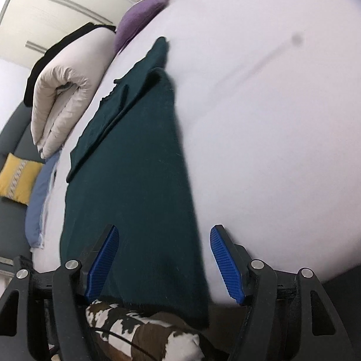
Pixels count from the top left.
- the rolled cream duvet at pixel column 62, row 95 z-depth: 86.0 cm
- farther item, the spot at pixel column 26, row 135 vs the yellow cushion at pixel column 16, row 178: the spot at pixel column 26, row 135
- the blue cloth at pixel column 39, row 198 z-depth: 95.7 cm
- spatial distance the blue cloth at pixel column 39, row 198 to the yellow cushion at pixel column 16, row 178: 45.6 cm
- depth reading for the spot at pixel column 205, row 101: 17.9 cm
- the spot at pixel column 293, row 63 distance from viewpoint: 11.3 cm
